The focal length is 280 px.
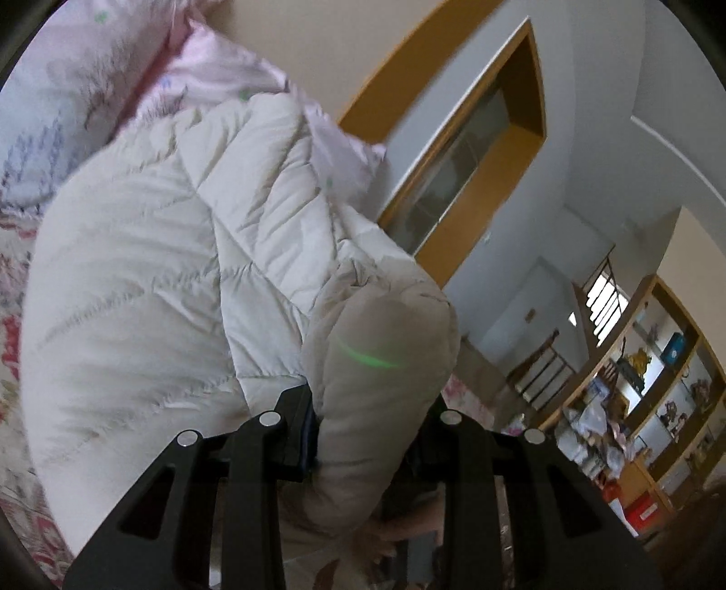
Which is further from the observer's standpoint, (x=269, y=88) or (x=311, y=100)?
(x=311, y=100)

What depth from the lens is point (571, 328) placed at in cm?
254.3

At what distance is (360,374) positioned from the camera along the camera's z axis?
0.243ft

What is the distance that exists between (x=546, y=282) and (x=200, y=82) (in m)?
3.539

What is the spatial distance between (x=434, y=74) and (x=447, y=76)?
0.056 m

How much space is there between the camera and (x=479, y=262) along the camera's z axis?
5.709 feet

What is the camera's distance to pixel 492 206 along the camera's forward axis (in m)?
1.392

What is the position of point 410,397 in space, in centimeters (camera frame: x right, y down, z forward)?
(1.4, 2.9, 7.4)

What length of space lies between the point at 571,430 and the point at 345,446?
1561 mm

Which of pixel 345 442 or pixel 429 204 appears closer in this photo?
pixel 345 442

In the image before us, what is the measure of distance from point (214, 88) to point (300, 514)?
18.00 inches

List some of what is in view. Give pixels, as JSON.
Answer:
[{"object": "cream quilted puffer jacket", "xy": [150, 272]}]

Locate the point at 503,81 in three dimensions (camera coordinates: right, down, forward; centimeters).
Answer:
(65.0, -97.5, 88.1)

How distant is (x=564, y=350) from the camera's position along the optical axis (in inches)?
99.55

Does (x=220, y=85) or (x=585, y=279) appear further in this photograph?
(x=585, y=279)

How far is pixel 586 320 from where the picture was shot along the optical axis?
238.8 centimetres

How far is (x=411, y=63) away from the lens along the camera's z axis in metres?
0.516

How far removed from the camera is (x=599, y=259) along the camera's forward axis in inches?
90.55
